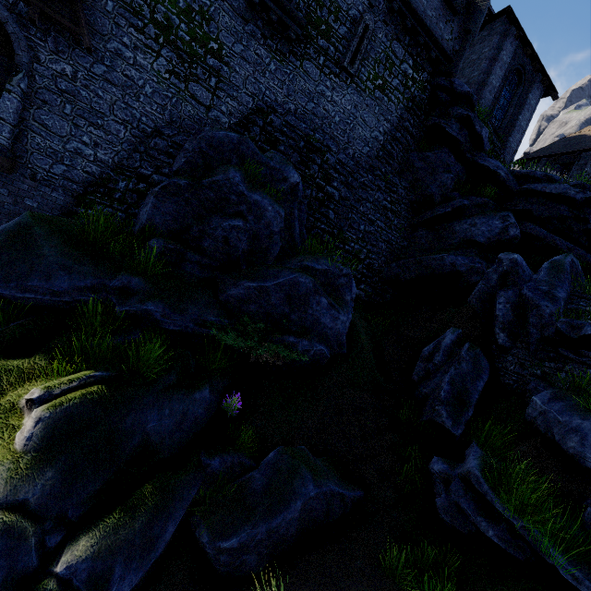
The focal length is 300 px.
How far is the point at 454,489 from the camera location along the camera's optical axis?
614cm

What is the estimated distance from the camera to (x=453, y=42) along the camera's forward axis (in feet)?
49.9

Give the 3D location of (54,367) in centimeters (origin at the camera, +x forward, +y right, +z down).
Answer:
(489, -400, 118)

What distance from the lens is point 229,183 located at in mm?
8695

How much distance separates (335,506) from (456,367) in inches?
225

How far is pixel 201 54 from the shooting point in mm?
10844

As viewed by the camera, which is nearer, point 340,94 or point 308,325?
point 308,325

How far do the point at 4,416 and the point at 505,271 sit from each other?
567 inches

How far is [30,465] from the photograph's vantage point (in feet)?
13.3

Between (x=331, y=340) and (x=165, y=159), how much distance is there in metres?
8.58

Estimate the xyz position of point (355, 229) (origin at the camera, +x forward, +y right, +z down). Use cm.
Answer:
(1477, 298, -330)

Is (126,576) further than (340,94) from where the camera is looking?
No

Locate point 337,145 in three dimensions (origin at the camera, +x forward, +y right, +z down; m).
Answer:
(13.89, 1.98, -7.05)

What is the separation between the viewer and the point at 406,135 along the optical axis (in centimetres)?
1555

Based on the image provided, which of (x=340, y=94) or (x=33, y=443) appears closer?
(x=33, y=443)

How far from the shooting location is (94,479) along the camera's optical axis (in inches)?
178

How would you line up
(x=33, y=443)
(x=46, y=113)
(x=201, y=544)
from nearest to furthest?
(x=33, y=443) → (x=201, y=544) → (x=46, y=113)

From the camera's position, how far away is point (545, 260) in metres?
15.7

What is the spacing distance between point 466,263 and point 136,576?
15571mm

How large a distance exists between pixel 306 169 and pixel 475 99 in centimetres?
1019

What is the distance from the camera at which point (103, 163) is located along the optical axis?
10.3 metres

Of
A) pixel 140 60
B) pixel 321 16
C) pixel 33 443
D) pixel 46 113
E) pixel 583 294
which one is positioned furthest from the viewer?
pixel 321 16

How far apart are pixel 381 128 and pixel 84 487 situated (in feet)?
56.3
